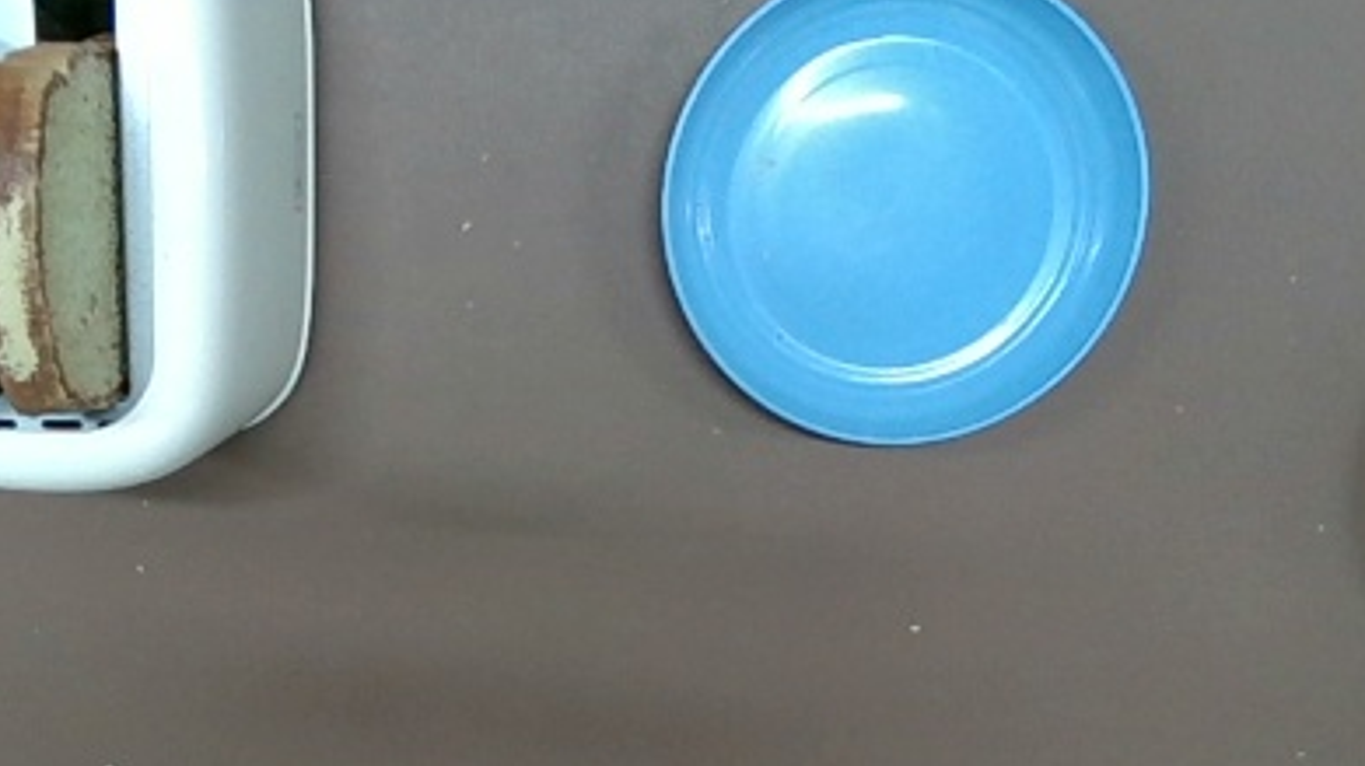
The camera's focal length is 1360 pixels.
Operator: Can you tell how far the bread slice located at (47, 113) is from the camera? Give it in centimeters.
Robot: 36.7 centimeters
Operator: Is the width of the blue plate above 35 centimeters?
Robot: No
